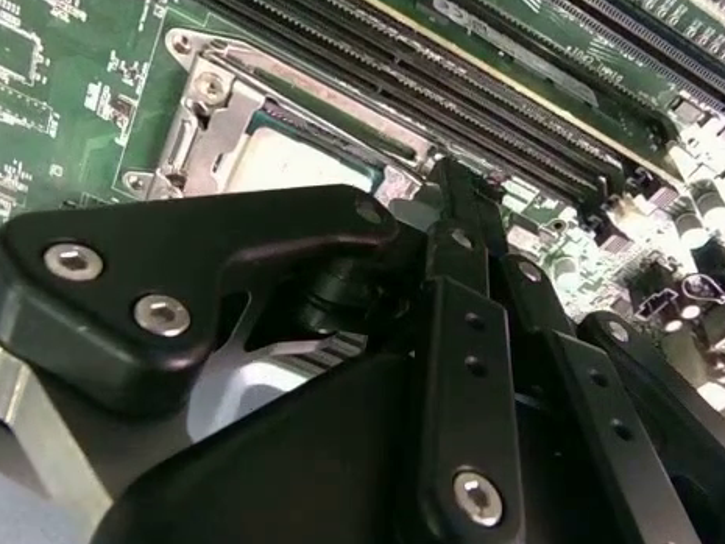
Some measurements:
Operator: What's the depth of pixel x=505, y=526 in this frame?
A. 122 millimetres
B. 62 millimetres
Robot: B
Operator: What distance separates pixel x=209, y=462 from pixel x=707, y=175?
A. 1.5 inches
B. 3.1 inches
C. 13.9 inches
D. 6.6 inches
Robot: D
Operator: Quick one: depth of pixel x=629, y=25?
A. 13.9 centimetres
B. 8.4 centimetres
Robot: A
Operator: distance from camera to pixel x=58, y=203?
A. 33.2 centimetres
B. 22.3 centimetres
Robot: B
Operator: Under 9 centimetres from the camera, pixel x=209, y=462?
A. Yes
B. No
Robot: A
